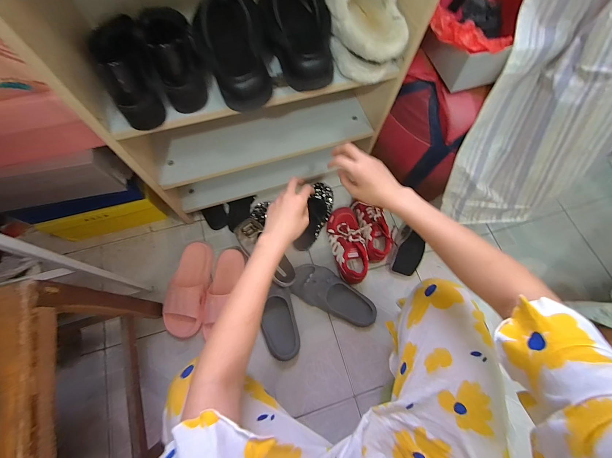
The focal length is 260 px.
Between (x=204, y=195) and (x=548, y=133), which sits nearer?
(x=548, y=133)

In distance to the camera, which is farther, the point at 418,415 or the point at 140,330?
the point at 140,330

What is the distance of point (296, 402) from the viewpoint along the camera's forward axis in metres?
0.69

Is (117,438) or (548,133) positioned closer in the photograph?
(548,133)

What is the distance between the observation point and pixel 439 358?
17.21 inches

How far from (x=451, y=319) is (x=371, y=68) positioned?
18.93 inches

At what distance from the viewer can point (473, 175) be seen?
620 millimetres

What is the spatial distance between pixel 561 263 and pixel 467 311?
0.69m

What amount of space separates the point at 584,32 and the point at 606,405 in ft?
1.73

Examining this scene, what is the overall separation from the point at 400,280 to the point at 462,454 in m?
0.46

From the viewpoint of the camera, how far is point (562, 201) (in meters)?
0.94

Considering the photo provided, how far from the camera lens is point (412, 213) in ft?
1.34

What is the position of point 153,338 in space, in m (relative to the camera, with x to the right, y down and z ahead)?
(-0.420, 0.303, 0.730)

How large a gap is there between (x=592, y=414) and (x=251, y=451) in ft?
0.95

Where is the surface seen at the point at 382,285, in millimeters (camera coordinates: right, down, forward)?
(232, 172, 802)

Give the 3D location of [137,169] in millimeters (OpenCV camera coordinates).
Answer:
(-349, -123, 546)

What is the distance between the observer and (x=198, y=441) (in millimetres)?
249

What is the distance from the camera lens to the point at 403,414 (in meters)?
0.45

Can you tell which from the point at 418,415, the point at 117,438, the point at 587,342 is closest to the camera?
the point at 587,342

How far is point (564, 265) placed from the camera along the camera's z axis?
2.828 ft

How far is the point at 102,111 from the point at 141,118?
76mm

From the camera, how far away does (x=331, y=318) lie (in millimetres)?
766

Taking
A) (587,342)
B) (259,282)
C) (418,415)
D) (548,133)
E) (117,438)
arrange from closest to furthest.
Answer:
(587,342) < (259,282) < (418,415) < (548,133) < (117,438)
